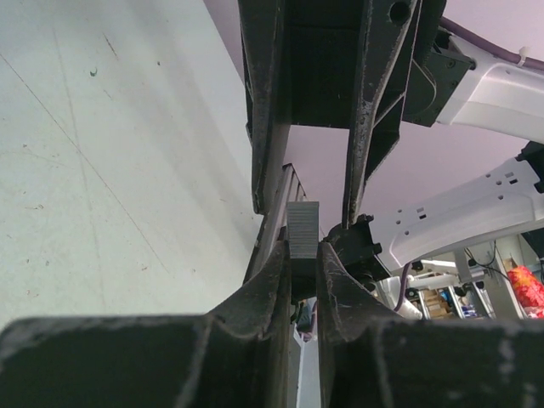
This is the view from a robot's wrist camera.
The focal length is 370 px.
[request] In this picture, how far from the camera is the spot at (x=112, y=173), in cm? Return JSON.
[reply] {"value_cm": 28.8}
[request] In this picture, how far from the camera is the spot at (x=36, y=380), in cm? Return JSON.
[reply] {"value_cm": 3.3}
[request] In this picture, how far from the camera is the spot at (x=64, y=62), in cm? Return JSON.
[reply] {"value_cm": 27.8}
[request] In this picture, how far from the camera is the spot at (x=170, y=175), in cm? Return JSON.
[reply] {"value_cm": 35.7}
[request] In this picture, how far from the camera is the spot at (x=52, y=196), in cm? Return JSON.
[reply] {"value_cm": 23.4}
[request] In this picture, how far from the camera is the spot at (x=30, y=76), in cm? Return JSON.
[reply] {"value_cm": 24.8}
